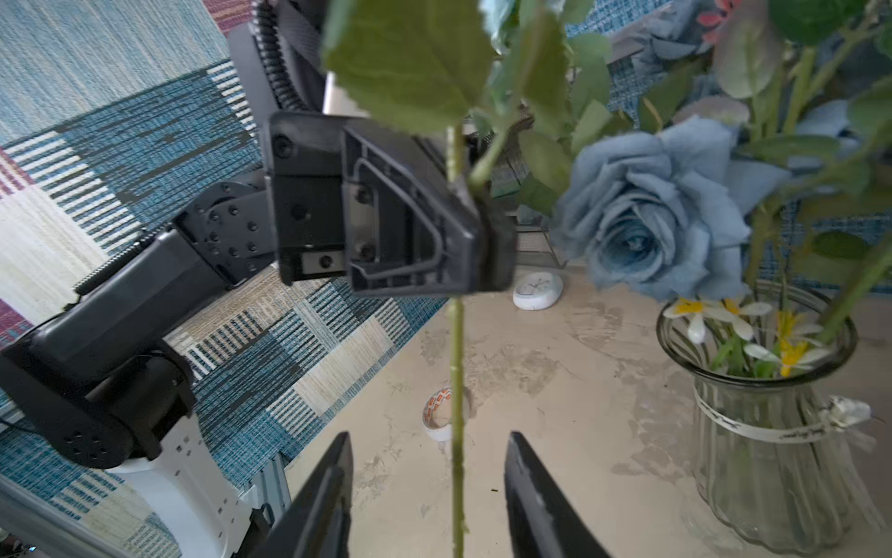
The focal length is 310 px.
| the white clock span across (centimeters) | 10.5 |
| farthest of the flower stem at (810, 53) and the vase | vase |
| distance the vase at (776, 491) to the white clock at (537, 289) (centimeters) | 46.5 |
